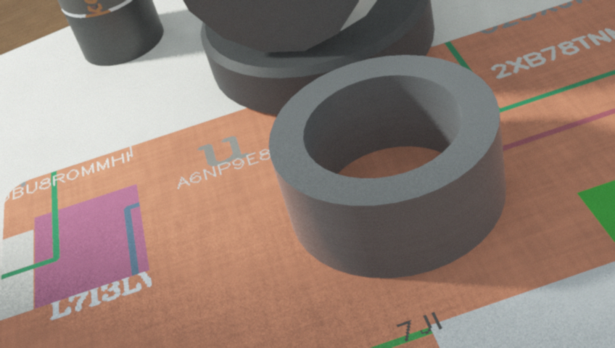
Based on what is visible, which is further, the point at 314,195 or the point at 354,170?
the point at 354,170

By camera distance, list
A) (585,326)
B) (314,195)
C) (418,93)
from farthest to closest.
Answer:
(418,93) → (314,195) → (585,326)

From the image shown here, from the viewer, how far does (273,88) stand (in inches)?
19.49

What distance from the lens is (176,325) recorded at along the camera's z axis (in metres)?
0.409

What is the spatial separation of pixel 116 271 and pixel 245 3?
6.29 inches

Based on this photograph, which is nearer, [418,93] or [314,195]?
[314,195]

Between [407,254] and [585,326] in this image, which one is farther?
[407,254]

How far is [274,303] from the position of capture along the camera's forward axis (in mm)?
406

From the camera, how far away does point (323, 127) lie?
441mm

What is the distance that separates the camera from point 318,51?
0.492 metres

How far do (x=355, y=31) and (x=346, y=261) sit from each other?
0.156 metres

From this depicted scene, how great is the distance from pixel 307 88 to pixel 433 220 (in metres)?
0.106

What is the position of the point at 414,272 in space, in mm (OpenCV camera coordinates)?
(49, 45, 400)

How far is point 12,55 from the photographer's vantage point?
64.0cm

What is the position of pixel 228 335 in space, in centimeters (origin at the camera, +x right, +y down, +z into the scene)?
(-3.6, 7.4, 39.8)

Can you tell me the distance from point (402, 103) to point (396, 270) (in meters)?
0.096

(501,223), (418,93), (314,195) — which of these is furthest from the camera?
(418,93)

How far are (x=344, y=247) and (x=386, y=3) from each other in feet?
0.593

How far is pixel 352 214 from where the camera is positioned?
1.240ft

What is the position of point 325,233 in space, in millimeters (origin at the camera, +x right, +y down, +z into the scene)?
(8, 27, 397)

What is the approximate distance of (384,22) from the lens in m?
0.499

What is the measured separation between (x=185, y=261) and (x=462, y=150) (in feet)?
0.499

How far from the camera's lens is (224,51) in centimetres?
51.3
